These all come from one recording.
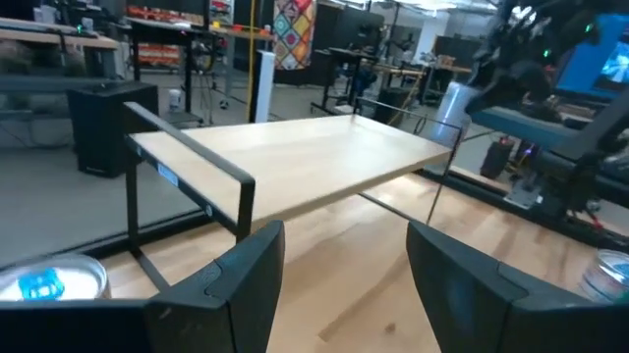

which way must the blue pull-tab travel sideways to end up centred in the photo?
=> right
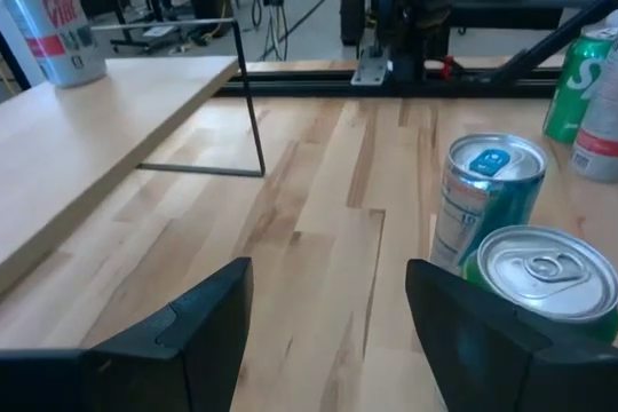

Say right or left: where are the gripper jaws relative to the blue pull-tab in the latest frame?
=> left
